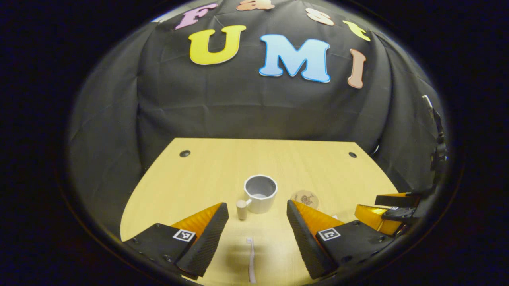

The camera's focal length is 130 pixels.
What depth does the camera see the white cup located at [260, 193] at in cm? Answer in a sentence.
The white cup located at [260, 193] appears at a camera distance of 36.3 cm.
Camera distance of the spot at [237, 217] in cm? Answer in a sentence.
The photo places the spot at [237, 217] at a depth of 30.3 cm.
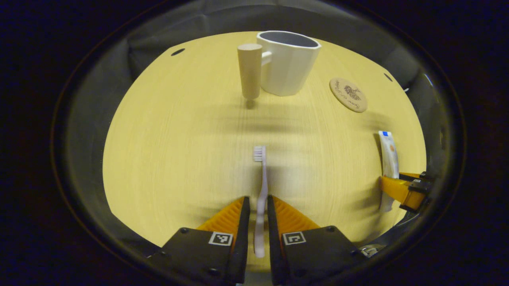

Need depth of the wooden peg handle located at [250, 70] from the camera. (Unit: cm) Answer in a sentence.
As far as I can tell, the wooden peg handle located at [250, 70] is 9.8 cm from the camera.
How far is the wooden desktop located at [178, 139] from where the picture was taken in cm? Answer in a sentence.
The depth at the wooden desktop located at [178, 139] is 16.8 cm.
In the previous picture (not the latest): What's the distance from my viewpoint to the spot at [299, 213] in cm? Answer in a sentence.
The range from the camera to the spot at [299, 213] is 10.9 cm.
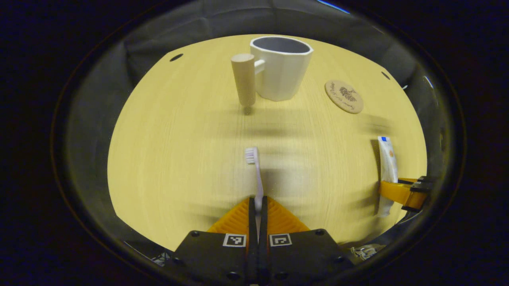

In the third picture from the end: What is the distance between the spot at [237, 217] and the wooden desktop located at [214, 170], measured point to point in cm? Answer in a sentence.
distance from the spot at [237, 217] to the wooden desktop located at [214, 170] is roughly 22.9 cm
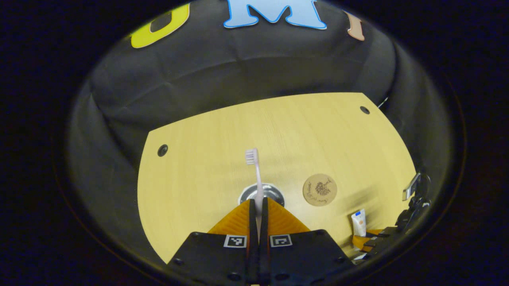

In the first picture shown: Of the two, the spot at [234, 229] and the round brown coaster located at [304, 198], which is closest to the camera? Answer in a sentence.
Comparing the spot at [234, 229] and the round brown coaster located at [304, 198], the smaller distance from the camera belongs to the spot at [234, 229].
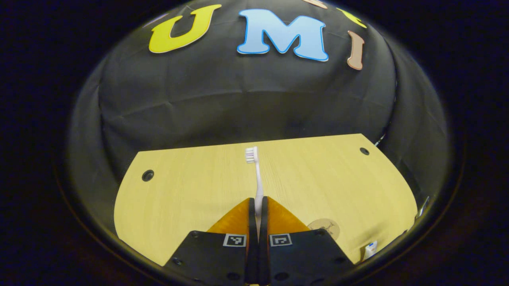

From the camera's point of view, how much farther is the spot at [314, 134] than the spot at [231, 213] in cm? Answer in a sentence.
Seen from the camera, the spot at [314, 134] lies further off than the spot at [231, 213] by about 51.4 cm.
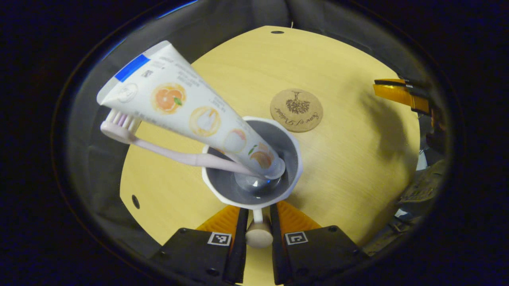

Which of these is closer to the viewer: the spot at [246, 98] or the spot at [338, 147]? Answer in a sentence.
Measured from the camera, the closer of the spot at [246, 98] and the spot at [338, 147] is the spot at [338, 147].
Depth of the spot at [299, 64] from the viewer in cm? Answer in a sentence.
The depth at the spot at [299, 64] is 19.5 cm.
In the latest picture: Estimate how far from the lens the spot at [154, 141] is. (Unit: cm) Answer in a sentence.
Relative to the camera, the spot at [154, 141] sits at a depth of 21.7 cm.
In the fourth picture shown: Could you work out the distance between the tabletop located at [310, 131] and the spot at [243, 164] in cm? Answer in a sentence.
The distance of the tabletop located at [310, 131] from the spot at [243, 164] is about 25.8 cm.
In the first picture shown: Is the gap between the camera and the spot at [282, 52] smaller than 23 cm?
Nope
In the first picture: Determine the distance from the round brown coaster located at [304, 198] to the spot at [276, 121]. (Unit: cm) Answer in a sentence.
The spot at [276, 121] lies at a distance from the round brown coaster located at [304, 198] of about 49.9 cm.
